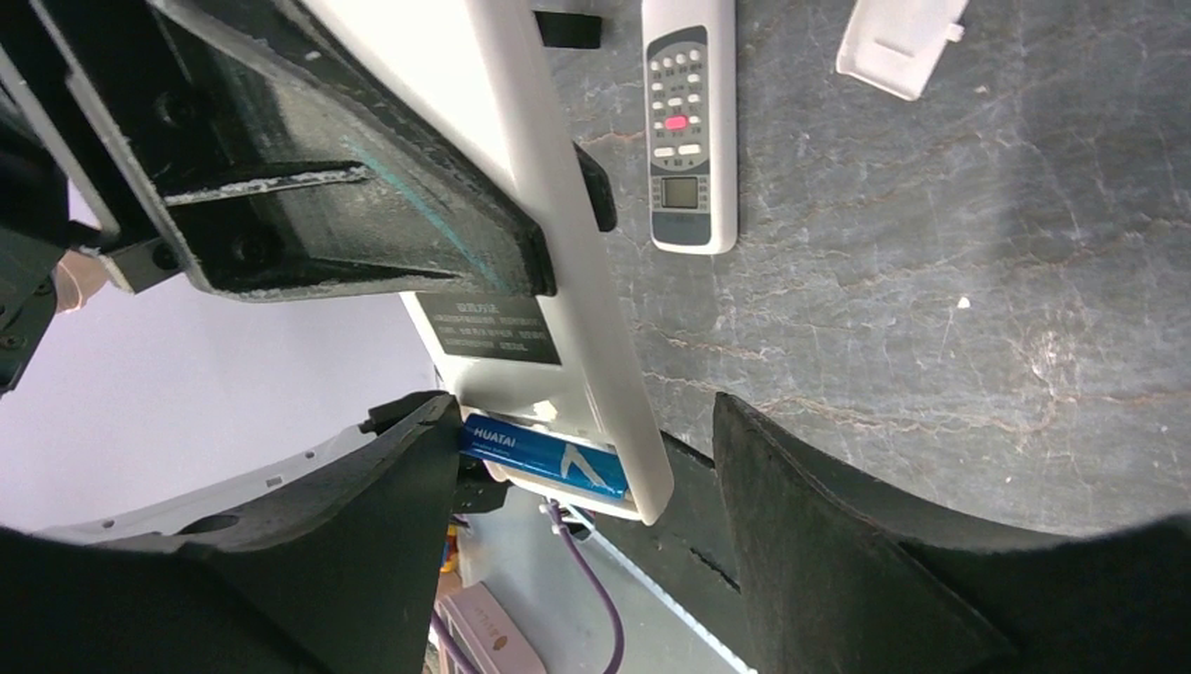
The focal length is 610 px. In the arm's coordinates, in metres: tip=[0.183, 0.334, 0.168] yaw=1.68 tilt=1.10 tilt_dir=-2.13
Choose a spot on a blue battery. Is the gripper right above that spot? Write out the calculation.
Blue battery: at (527, 450)
Where the gripper would land: (586, 408)
Gap right in the image ≈ -0.003 m
Gap up in the image ≈ -0.008 m
Image right, in the arm's axes = (cos(yaw), sin(yaw)) = (cos(1.68), sin(1.68)) = (-0.109, 0.994)
Image up, in the arm's axes = (-sin(yaw), cos(yaw)) = (-0.994, -0.109)
Move = gap right * image right + gap up * image up = -0.003 * (-0.109, 0.994) + (-0.008) * (-0.994, -0.109) = (0.008, -0.002) m
Target = tip + move = (0.183, 0.334) + (0.008, -0.002) = (0.191, 0.332) m
Distance to move = sqrt(0.008^2 + (-0.002)^2) = 0.008 m
Lined up (within 0.02 m)? 0.008 < 0.02, so yes
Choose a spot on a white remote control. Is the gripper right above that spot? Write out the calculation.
White remote control: at (688, 186)
Where the gripper would land: (586, 408)
Gap right in the image ≈ -0.121 m, ignoring height (the point only appears right of the landing spot because of the viewpoint)
Gap up in the image ≈ 0.043 m
Image right, in the arm's axes = (cos(yaw), sin(yaw)) = (cos(1.68), sin(1.68)) = (-0.109, 0.994)
Image up, in the arm's axes = (-sin(yaw), cos(yaw)) = (-0.994, -0.109)
Move = gap right * image right + gap up * image up = -0.121 * (-0.109, 0.994) + 0.043 * (-0.994, -0.109) = (-0.030, -0.125) m
Target = tip + move = (0.183, 0.334) + (-0.030, -0.125) = (0.153, 0.209) m
Distance to move = sqrt((-0.030)^2 + (-0.125)^2) = 0.129 m
Lined up (within 0.02 m)? 0.129 >= 0.02, so no
